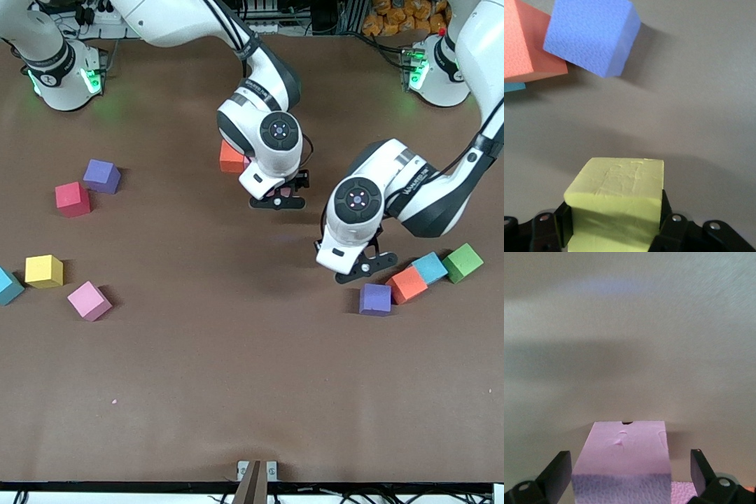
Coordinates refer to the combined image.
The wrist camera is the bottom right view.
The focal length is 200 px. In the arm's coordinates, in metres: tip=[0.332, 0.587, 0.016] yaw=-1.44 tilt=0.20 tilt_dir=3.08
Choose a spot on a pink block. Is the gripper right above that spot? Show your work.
Pink block: pixel (622, 454)
Going straight down, the gripper lands at: (631, 452)
Offset right in the image ≈ -0.003 m
Offset up in the image ≈ 0.018 m
Image right, in the arm's axes = (cos(yaw), sin(yaw)) = (cos(-1.44), sin(-1.44)) = (0.130, -0.991)
Image up, in the arm's axes = (-sin(yaw), cos(yaw)) = (0.991, 0.130)
Move = offset right × image right + offset up × image up = -0.003 × (0.130, -0.991) + 0.018 × (0.991, 0.130) = (0.017, 0.005) m
Target = tip + move = (0.332, 0.587) + (0.017, 0.005) = (0.349, 0.592) m
Distance to move = √(0.017² + 0.005²) = 0.018 m
Lined up (within 0.02 m)? 0.018 < 0.02, so yes
